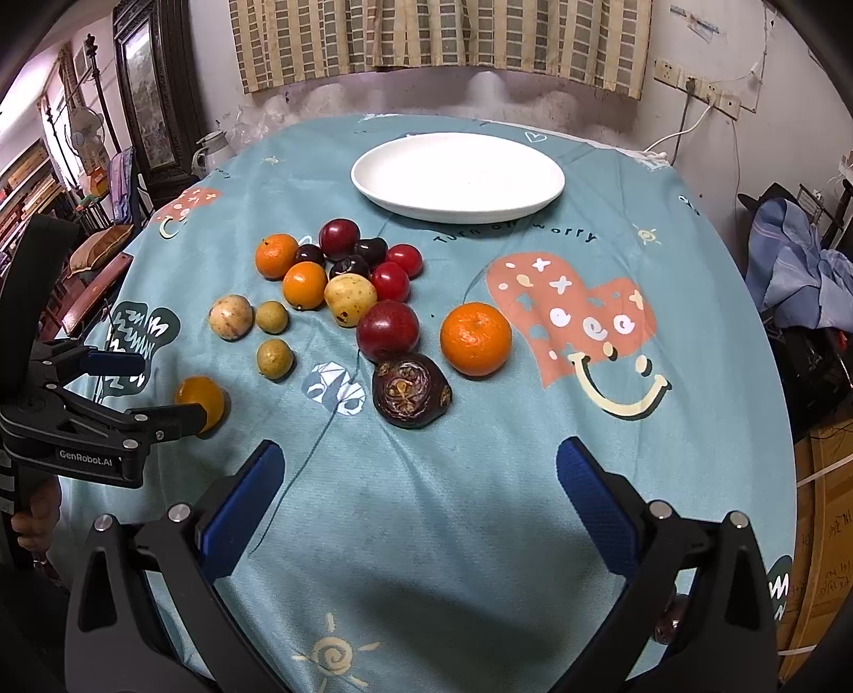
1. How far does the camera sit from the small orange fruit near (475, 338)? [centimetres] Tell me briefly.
Roughly 19 cm from the viewpoint.
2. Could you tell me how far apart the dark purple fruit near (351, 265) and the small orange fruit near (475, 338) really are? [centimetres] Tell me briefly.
Looks like 12 cm.
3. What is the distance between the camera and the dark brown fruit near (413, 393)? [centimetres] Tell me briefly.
Close to 19 cm.
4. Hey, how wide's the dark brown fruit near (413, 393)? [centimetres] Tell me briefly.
4 cm
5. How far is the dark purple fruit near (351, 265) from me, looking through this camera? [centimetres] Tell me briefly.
Looks like 25 cm.
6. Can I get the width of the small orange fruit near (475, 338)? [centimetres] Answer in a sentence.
It measures about 4 cm.
